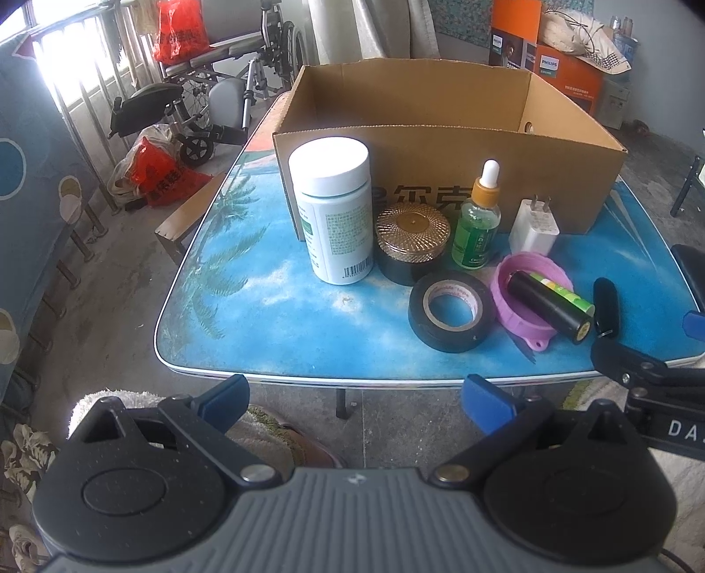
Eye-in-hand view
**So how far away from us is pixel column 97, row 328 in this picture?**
84.8 cm

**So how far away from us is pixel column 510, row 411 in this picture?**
9.4 cm

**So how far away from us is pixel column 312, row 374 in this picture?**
23.6 cm

